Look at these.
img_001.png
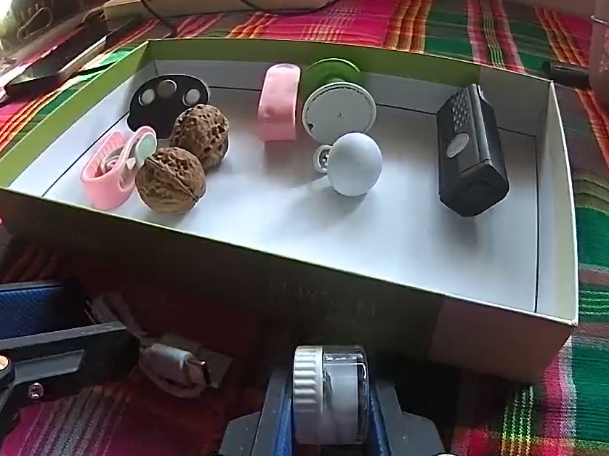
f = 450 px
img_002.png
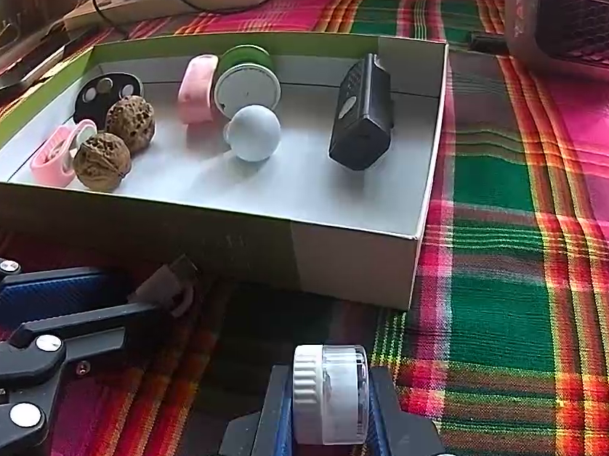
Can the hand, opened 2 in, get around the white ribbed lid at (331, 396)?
yes
